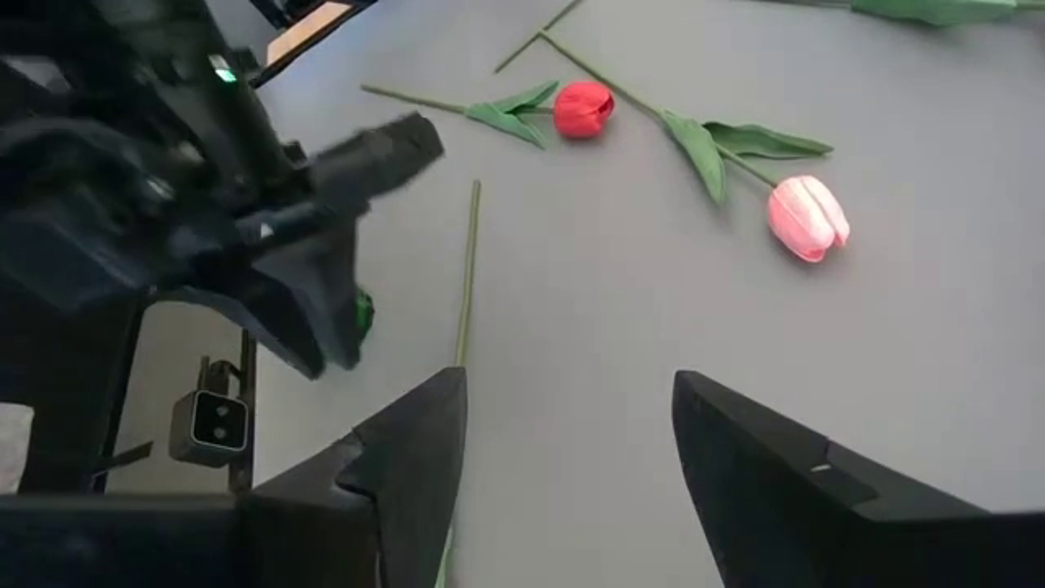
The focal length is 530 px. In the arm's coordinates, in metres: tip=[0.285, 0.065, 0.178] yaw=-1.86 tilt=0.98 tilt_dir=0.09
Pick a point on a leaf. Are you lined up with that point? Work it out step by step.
Leaf: pixel (748, 139)
Where the gripper would land if lowered vertically: (735, 506)
Offset right in the image ≈ 0.050 m
Offset up in the image ≈ 0.209 m
Image right, in the arm's axes = (cos(yaw), sin(yaw)) = (cos(-1.86), sin(-1.86)) = (-0.285, -0.958)
Image up, in the arm's axes = (-sin(yaw), cos(yaw)) = (0.958, -0.285)
Move = offset right · image right + offset up · image up = 0.050 · (-0.285, -0.958) + 0.209 · (0.958, -0.285) = (0.186, -0.107) m
New position = tip + move = (0.285, 0.065) + (0.186, -0.107) = (0.471, -0.042) m
Length of the move = √(0.186² + (-0.107)²) = 0.215 m
Lined up (within 0.02 m)? 0.215 ≥ 0.02, so no
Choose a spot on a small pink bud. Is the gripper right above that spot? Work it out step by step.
Small pink bud: pixel (807, 219)
Where the gripper would land if lowered vertically: (735, 506)
Offset right in the image ≈ 0.064 m
Offset up in the image ≈ 0.130 m
Image right, in the arm's axes = (cos(yaw), sin(yaw)) = (cos(-1.86), sin(-1.86)) = (-0.285, -0.958)
Image up, in the arm's axes = (-sin(yaw), cos(yaw)) = (0.958, -0.285)
Move = offset right · image right + offset up · image up = 0.064 · (-0.285, -0.958) + 0.130 · (0.958, -0.285) = (0.106, -0.098) m
New position = tip + move = (0.285, 0.065) + (0.106, -0.098) = (0.391, -0.033) m
Length of the move = √(0.106² + (-0.098)²) = 0.144 m
Lined up (within 0.02 m)? 0.144 ≥ 0.02, so no
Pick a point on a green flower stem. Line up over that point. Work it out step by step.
Green flower stem: pixel (572, 56)
Where the gripper would land if lowered vertically: (735, 506)
Offset right in the image ≈ -0.061 m
Offset up in the image ≈ 0.359 m
Image right, in the arm's axes = (cos(yaw), sin(yaw)) = (cos(-1.86), sin(-1.86)) = (-0.285, -0.958)
Image up, in the arm's axes = (-sin(yaw), cos(yaw)) = (0.958, -0.285)
Move = offset right · image right + offset up · image up = -0.061 · (-0.285, -0.958) + 0.359 · (0.958, -0.285) = (0.361, -0.044) m
New position = tip + move = (0.285, 0.065) + (0.361, -0.044) = (0.646, 0.021) m
Length of the move = √(0.361² + (-0.044)²) = 0.364 m
Already lined up (within 0.02 m)? 0.364 ≥ 0.02, so no
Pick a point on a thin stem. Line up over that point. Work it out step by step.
Thin stem: pixel (477, 187)
Where the gripper would land if lowered vertically: (735, 506)
Offset right in the image ≈ -0.148 m
Offset up in the image ≈ 0.250 m
Image right, in the arm's axes = (cos(yaw), sin(yaw)) = (cos(-1.86), sin(-1.86)) = (-0.285, -0.958)
Image up, in the arm's axes = (-sin(yaw), cos(yaw)) = (0.958, -0.285)
Move = offset right · image right + offset up · image up = -0.148 · (-0.285, -0.958) + 0.250 · (0.958, -0.285) = (0.282, 0.071) m
New position = tip + move = (0.285, 0.065) + (0.282, 0.071) = (0.567, 0.136) m
Length of the move = √(0.282² + 0.071²) = 0.291 m
Already lined up (within 0.02 m)? 0.291 ≥ 0.02, so no
